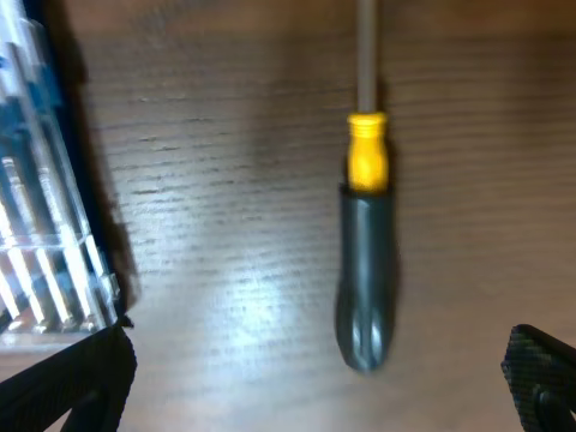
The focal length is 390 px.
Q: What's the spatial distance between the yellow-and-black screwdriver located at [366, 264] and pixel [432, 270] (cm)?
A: 3.5
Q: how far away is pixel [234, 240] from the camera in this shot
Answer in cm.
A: 15.0
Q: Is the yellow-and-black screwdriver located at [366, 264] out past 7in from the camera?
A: No
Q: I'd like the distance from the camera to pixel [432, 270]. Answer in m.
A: 0.150
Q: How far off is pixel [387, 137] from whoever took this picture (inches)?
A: 5.1
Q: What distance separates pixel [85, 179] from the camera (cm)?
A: 14.1
